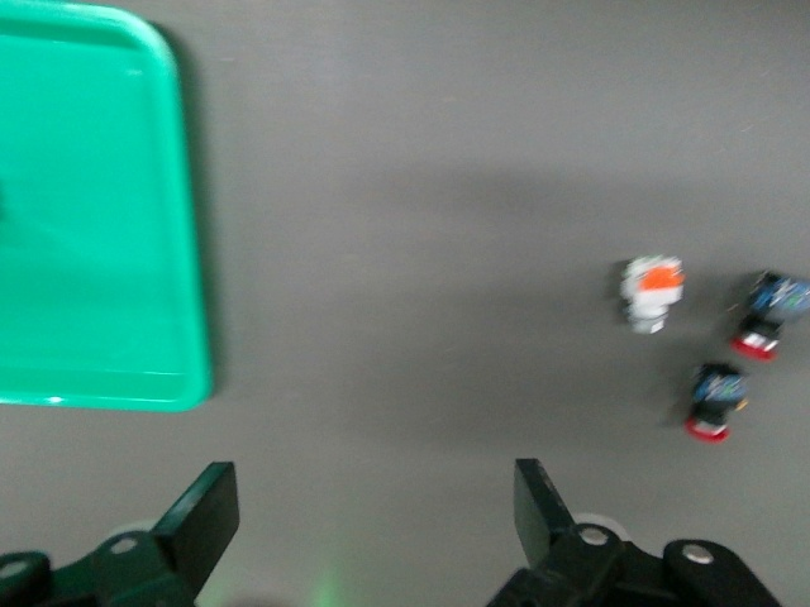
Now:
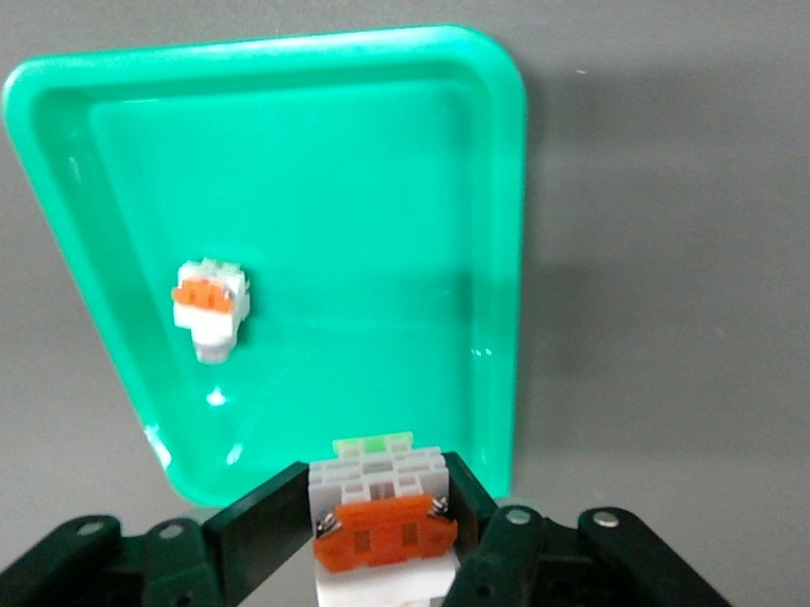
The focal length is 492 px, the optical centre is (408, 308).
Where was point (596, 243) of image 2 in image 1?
[255, 182]
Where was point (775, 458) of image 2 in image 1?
[406, 362]
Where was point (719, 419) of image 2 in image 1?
[363, 327]
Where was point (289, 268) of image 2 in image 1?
[27, 180]
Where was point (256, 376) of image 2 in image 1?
[1, 274]
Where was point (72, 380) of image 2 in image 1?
out of view
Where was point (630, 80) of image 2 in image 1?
[258, 70]
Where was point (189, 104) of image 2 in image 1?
out of view
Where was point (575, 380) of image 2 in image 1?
[257, 290]
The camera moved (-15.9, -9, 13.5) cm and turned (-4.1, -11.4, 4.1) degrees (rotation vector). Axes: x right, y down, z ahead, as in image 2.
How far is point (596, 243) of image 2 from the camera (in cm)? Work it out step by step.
Match in image 1: (255, 182)
Lens distortion: small
Corrected for the turn = (255, 182) rotated by (4.1, 11.4, -4.1) degrees = (346, 158)
Parallax in x = 346 − 596 = -250 px
Pixels from centre = 346 − 408 = -62 px
Depth = (focal length × move right − pixels from centre × move ahead) ÷ parallax = (492 × (-15.9) − (-62) × 13.5) ÷ (-250) = (-7822.8 − (-837)) ÷ (-250) = -6985.8 ÷ (-250) = 27.9 cm
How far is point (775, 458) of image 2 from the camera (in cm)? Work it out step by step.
Match in image 1: (406, 362)
Lens distortion: small
Corrected for the turn = (406, 362) rotated by (4.1, 11.4, -4.1) degrees = (508, 324)
Parallax in x = 508 − 775 = -267 px
Pixels from centre = 508 − 408 = 100 px
Depth = (focal length × move right − pixels from centre × move ahead) ÷ parallax = (492 × (-15.9) − 100 × 13.5) ÷ (-267) = (-7822.8 − 1350) ÷ (-267) = -9172.8 ÷ (-267) = 34.4 cm
